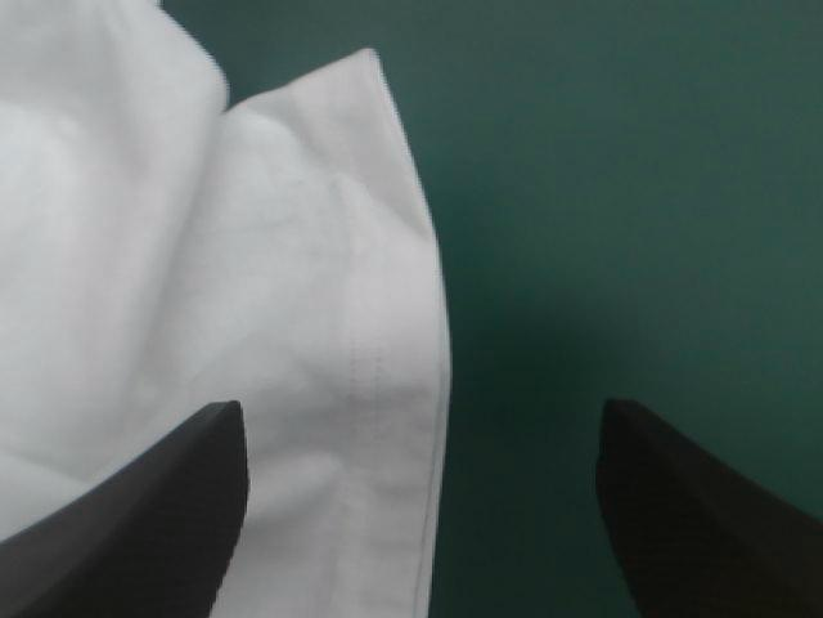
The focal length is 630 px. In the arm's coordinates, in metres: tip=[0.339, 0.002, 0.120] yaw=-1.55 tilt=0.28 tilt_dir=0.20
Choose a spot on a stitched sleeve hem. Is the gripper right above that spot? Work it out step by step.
Stitched sleeve hem: pixel (387, 374)
Spot straight below the gripper: (422, 389)
Error right in the image ≈ -0.010 m
Error up in the image ≈ 0.004 m
Image right, in the arm's axes = (cos(yaw), sin(yaw)) = (cos(-1.55), sin(-1.55)) = (0.021, -1.000)
Image up, in the arm's axes = (-sin(yaw), cos(yaw)) = (1.000, 0.021)
Move = error right × image right + error up × image up = -0.010 × (0.021, -1.000) + 0.004 × (1.000, 0.021) = (0.004, 0.010) m
New position = tip + move = (0.339, 0.002) + (0.004, 0.010) = (0.343, 0.012) m
Distance to move = √(0.004² + 0.010²) = 0.011 m
Lined up (within 0.02 m)? 0.011 < 0.02, so yes
